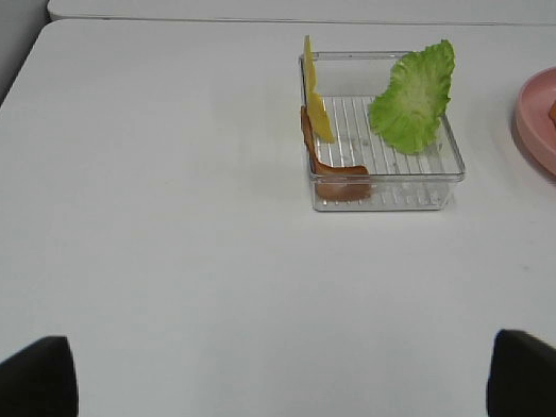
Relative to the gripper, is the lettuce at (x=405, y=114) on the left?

no

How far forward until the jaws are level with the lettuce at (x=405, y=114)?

417 millimetres from the fingertips.

